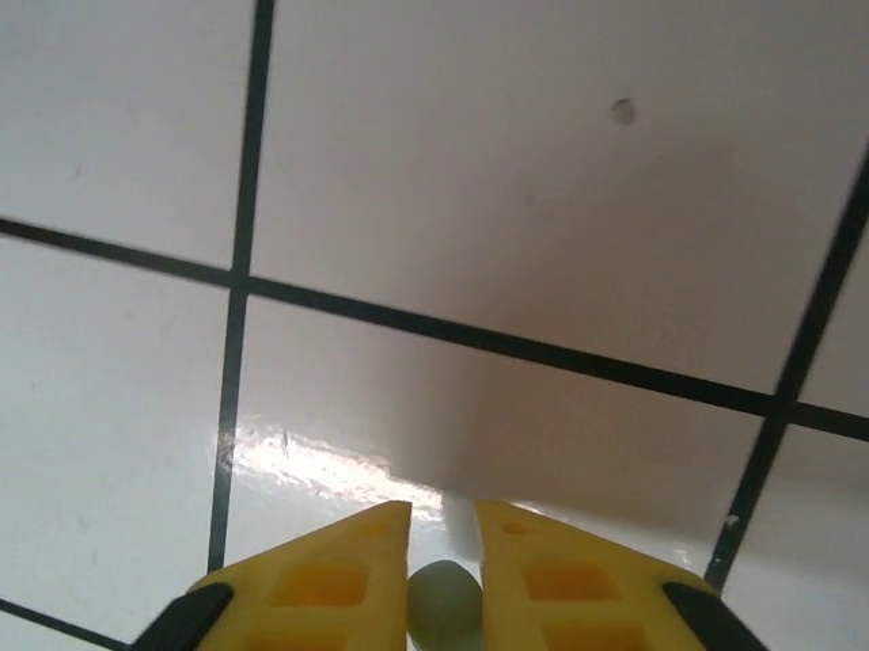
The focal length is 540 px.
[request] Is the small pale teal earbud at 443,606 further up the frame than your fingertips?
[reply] no
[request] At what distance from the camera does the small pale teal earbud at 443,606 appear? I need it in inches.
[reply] 3 inches
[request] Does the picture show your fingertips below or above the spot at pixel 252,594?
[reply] above
